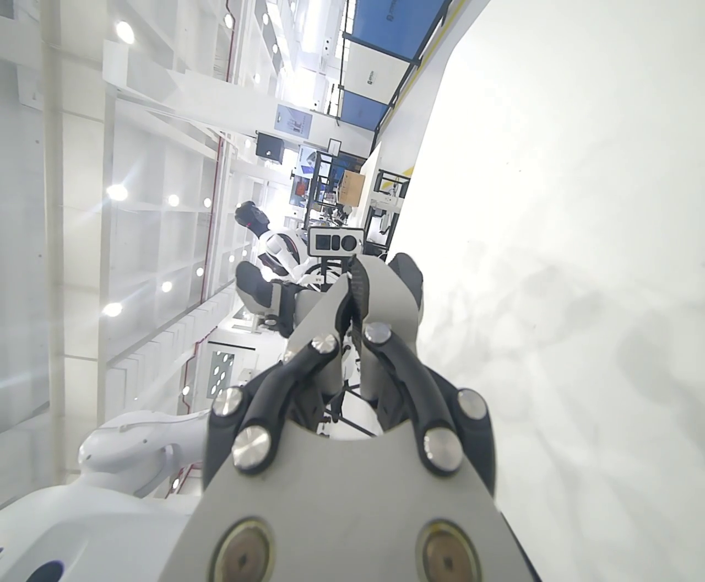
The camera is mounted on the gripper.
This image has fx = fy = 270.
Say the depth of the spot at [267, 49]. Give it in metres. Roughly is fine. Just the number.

4.77

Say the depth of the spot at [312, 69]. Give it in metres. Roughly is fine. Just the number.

4.81

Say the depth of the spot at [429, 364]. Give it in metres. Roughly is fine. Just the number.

0.34

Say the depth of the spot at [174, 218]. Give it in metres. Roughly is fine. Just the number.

4.49

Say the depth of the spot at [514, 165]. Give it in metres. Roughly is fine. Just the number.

0.26

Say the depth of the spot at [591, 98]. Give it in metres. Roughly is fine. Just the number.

0.19

